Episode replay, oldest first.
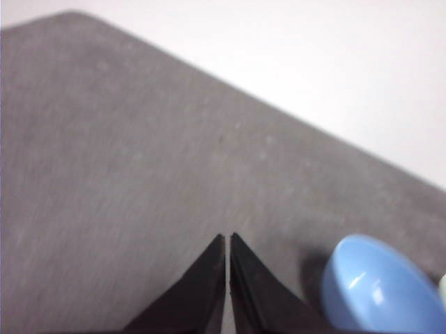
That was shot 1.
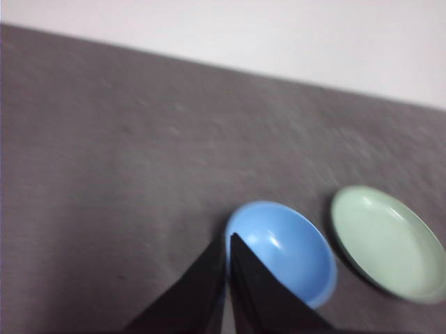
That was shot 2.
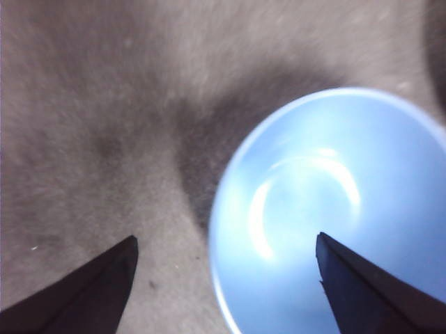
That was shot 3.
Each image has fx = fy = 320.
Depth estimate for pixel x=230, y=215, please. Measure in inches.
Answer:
6.6 inches
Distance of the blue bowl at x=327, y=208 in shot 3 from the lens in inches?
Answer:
7.5 inches
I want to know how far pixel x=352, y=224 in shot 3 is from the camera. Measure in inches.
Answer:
7.6 inches
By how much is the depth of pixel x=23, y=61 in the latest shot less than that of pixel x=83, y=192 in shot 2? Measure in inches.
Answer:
9.0 inches
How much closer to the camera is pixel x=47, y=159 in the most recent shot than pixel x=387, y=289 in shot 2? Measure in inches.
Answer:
10.2 inches
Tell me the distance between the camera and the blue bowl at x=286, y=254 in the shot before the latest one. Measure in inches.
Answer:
16.3 inches
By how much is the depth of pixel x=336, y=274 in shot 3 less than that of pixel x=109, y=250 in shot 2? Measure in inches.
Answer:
10.0 inches
